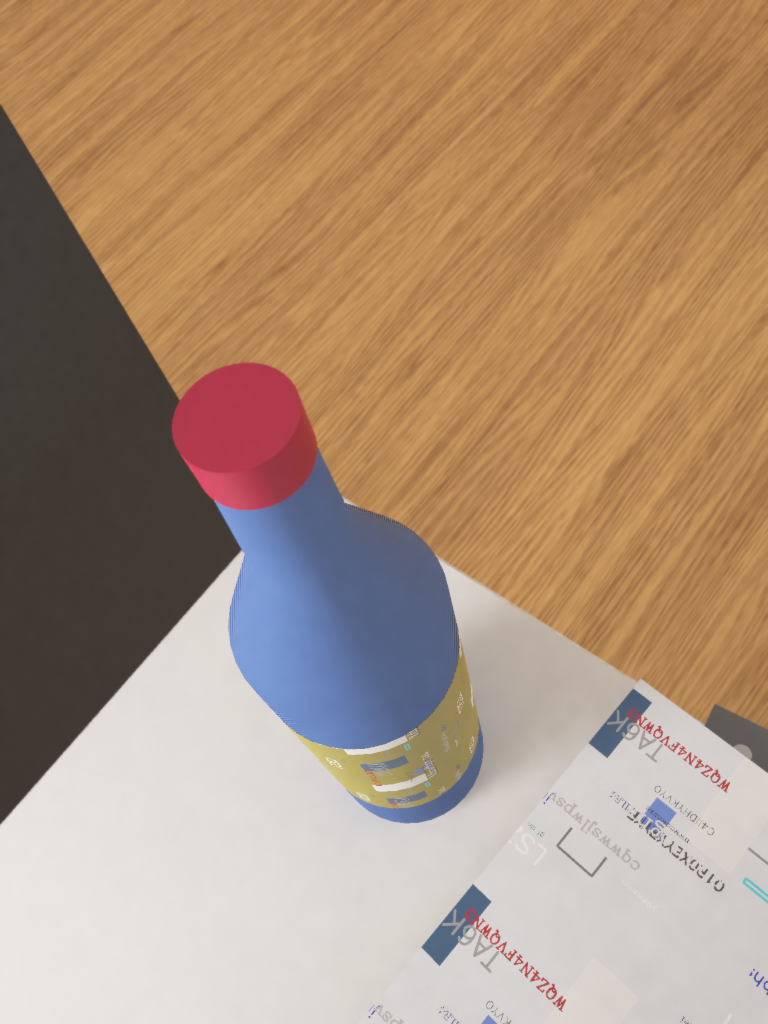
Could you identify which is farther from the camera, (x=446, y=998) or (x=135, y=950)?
(x=135, y=950)

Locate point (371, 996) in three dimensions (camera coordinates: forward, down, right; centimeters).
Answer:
(41.2, 22.2, -0.6)

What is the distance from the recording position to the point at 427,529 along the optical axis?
4.839 ft

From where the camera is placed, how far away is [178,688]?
0.499 meters

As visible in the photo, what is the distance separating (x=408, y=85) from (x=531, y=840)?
1.941 metres

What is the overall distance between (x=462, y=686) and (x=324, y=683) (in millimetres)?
87

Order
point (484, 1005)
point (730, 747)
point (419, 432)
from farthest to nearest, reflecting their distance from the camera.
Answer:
point (419, 432) > point (730, 747) > point (484, 1005)

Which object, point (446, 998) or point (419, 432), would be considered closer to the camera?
point (446, 998)

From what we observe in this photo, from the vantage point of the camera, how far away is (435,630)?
0.942 feet

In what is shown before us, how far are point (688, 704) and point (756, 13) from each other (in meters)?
1.555

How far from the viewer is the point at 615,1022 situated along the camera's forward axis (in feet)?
1.248

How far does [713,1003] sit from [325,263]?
160.1 centimetres

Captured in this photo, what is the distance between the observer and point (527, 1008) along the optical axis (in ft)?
1.272

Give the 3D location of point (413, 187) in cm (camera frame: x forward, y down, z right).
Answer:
(185.8, -67.0, 6.1)

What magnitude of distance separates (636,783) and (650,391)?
120.6cm

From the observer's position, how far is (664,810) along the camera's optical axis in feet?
1.368

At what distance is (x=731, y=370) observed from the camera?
60.21 inches

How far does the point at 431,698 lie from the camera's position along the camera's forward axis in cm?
30.7

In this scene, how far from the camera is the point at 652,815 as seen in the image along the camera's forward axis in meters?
0.417

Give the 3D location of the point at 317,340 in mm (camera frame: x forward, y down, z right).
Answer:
(1703, -324, -126)

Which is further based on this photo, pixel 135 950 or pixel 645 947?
pixel 135 950

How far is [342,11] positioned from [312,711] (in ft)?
7.517

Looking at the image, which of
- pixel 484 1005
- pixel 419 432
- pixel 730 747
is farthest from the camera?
pixel 419 432
